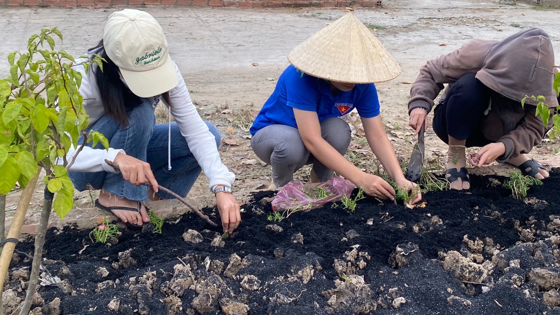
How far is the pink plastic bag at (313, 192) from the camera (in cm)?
263.1
